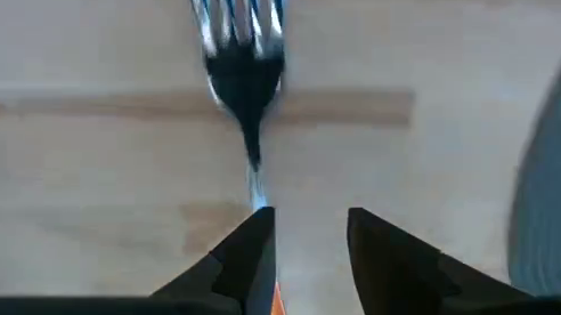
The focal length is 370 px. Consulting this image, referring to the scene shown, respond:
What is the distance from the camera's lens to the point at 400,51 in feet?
0.38

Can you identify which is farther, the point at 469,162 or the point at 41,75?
the point at 469,162

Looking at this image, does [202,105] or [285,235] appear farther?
[285,235]

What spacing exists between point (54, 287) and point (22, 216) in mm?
35

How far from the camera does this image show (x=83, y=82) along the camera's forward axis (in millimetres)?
112

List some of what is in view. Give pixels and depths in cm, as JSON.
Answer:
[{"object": "fork", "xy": [244, 32], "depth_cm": 10.8}]

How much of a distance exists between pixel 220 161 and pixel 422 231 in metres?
0.09

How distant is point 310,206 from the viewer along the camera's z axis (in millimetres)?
139

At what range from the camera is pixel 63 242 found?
0.455 ft

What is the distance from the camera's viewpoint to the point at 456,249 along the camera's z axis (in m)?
0.15

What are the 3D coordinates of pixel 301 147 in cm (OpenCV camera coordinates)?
(0.7, -0.3, 12.8)

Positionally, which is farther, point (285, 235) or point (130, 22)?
point (285, 235)

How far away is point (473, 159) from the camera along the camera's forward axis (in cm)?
13.5

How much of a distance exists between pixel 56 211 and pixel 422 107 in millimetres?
134

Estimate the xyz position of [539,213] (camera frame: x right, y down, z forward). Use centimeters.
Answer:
(10.6, 2.3, 14.8)

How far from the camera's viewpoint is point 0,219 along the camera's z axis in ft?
0.43

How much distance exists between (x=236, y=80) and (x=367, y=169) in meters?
0.06

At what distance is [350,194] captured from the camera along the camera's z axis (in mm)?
138
